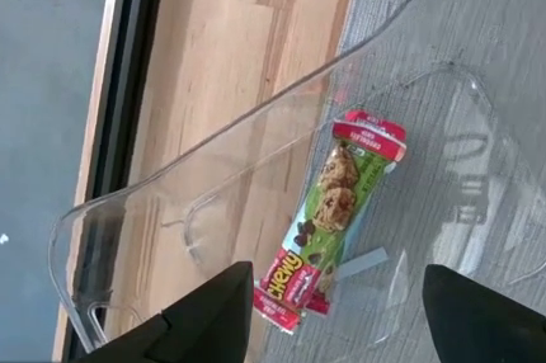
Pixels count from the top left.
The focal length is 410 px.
**Question:** What's the distance from the claw tips to the red-wrapped bar at pixel 330,217? Roughly is fine.
**Answer:** 0.13 m.

